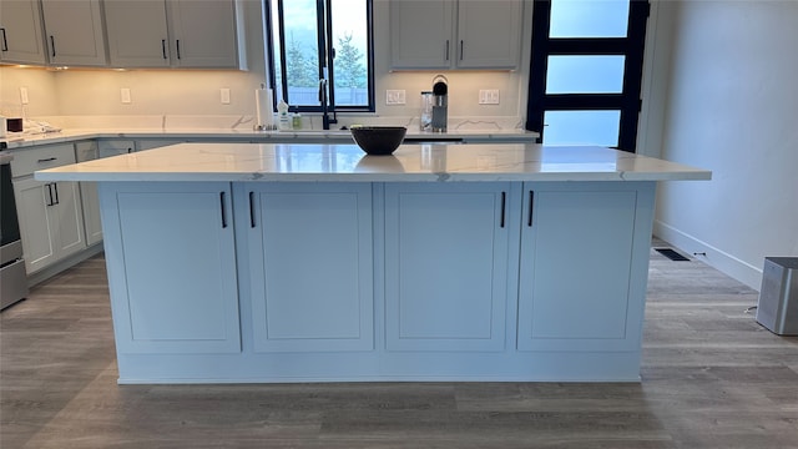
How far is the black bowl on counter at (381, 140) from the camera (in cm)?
236.3
